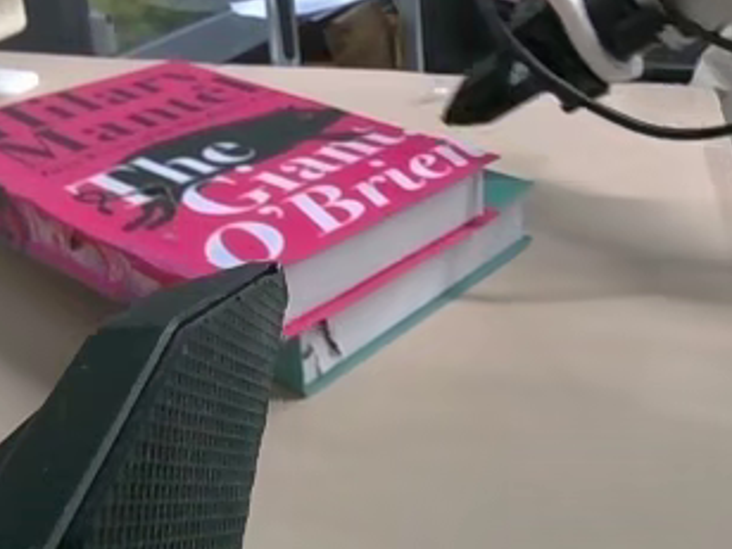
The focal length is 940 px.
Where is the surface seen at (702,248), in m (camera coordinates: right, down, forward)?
(0.170, -0.013, 0.459)

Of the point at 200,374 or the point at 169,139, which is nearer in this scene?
the point at 200,374

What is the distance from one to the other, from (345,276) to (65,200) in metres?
0.117

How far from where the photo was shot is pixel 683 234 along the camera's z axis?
472 mm

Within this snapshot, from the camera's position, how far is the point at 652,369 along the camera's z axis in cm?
37.4

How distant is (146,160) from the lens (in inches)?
17.00

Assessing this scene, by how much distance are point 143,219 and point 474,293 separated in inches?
5.82

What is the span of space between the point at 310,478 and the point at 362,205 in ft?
0.366

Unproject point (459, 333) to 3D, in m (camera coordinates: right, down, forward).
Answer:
(0.041, 0.025, 0.406)

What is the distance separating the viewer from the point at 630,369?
375 mm

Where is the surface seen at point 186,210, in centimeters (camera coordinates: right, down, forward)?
(-6.9, -2.6, 38.5)

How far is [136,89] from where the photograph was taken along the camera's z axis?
519 millimetres

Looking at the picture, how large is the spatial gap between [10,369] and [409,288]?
164mm

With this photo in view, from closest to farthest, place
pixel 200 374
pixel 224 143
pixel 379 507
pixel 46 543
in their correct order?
pixel 46 543 < pixel 200 374 < pixel 379 507 < pixel 224 143

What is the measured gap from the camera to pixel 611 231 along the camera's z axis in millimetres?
478

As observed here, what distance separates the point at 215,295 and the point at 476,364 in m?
0.305

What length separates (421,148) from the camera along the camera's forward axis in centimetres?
43.3

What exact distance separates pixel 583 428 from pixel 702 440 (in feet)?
0.143

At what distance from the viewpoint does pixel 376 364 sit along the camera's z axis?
0.391 m

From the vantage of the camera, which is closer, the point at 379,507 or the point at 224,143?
the point at 379,507

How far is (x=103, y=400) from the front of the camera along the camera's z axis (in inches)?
2.85

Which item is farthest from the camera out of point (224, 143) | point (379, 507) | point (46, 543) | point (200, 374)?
point (224, 143)

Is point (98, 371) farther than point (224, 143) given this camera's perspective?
No
